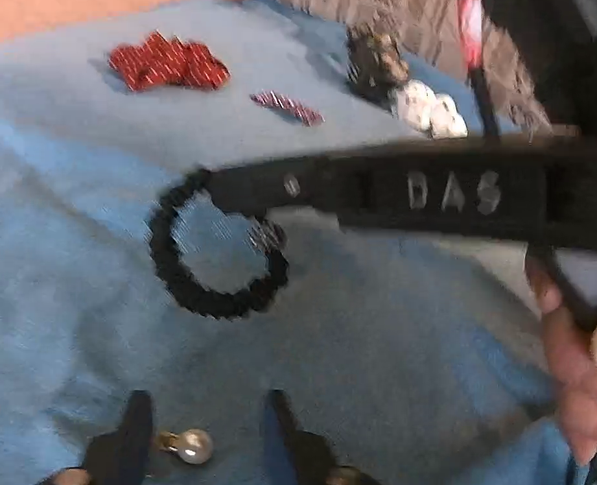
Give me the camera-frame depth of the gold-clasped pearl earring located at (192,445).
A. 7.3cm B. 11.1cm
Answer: B
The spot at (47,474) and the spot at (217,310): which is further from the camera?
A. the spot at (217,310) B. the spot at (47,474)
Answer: A
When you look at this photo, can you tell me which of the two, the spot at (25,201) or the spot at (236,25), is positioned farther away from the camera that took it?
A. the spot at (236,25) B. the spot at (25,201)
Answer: A
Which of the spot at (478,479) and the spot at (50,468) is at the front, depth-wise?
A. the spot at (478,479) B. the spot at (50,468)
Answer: B
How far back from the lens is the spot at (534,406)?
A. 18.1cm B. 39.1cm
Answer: A
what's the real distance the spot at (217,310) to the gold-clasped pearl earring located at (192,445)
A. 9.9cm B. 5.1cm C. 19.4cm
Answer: B
